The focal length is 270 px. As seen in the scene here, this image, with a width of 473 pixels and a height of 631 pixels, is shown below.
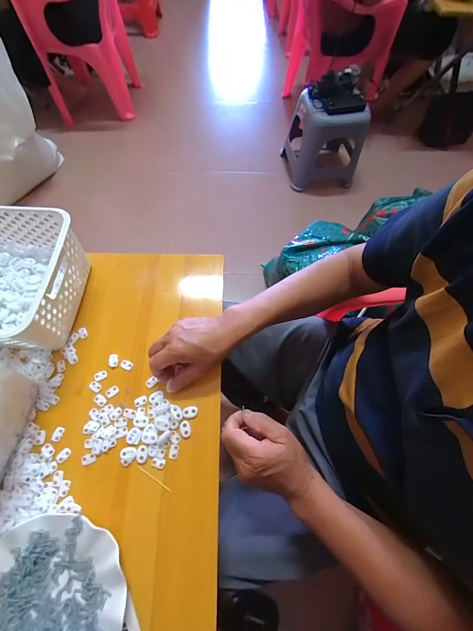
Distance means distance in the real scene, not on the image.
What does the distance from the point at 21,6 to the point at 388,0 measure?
1.46 m

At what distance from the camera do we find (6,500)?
34.6 centimetres

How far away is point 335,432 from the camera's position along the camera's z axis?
0.46 metres

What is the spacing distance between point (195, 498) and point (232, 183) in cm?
136.0

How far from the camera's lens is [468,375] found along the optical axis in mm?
221

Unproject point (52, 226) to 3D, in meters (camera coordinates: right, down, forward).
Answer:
(-0.296, -0.144, 0.430)

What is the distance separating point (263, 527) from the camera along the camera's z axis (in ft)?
1.34

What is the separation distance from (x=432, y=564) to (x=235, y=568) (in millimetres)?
253

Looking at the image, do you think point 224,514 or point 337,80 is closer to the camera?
point 224,514

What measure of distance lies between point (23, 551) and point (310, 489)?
13.77 inches

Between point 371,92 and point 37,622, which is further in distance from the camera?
point 371,92

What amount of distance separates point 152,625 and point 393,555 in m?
0.28

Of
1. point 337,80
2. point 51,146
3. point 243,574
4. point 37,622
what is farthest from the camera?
point 51,146

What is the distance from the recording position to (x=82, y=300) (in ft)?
1.52

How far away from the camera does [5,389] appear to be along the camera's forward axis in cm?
32.4

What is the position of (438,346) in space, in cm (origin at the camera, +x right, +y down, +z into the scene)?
(18.5, 2.9, 24.5)

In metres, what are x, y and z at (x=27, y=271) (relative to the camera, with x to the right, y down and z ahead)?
(-0.344, -0.072, 0.440)

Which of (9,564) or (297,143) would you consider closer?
(9,564)

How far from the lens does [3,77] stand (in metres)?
0.94

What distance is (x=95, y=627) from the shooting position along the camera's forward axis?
0.29 metres

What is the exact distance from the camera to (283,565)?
390 mm

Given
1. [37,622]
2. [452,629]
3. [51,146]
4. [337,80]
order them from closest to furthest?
[452,629], [37,622], [337,80], [51,146]

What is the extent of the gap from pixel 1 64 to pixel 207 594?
5.144 ft
